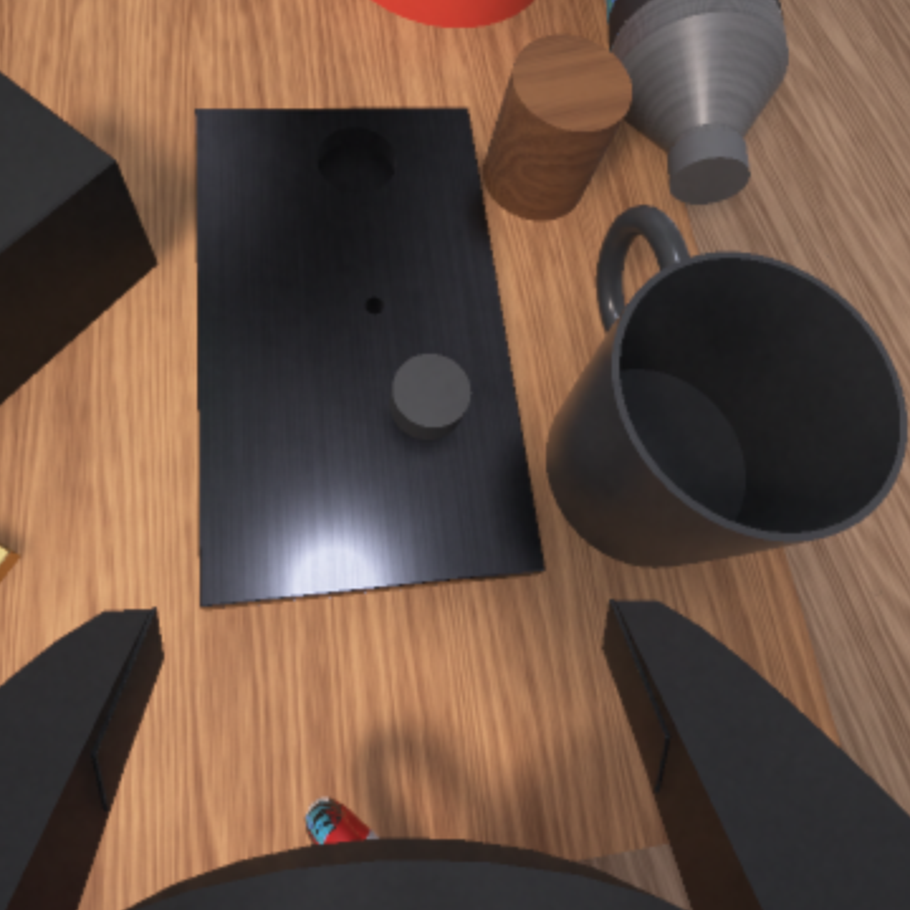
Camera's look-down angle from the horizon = 72°
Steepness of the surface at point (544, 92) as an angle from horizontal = 0°
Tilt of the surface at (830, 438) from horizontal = 87°
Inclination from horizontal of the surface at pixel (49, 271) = 90°
